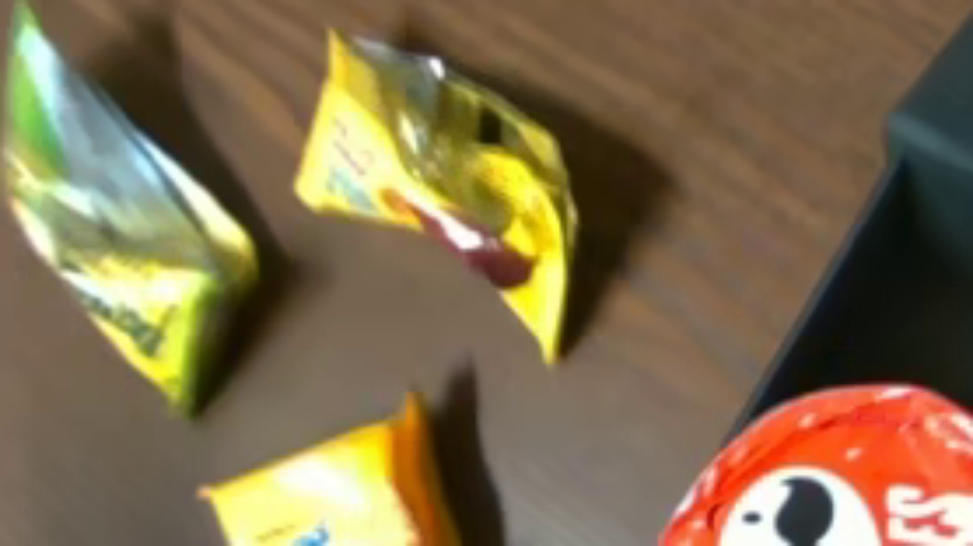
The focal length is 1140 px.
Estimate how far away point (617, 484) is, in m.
0.313
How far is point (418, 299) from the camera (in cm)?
33.5
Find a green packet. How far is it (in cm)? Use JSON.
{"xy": [127, 229], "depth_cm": 33.5}
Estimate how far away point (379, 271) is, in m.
0.339
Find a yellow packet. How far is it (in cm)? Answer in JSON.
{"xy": [432, 162], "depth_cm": 30.9}
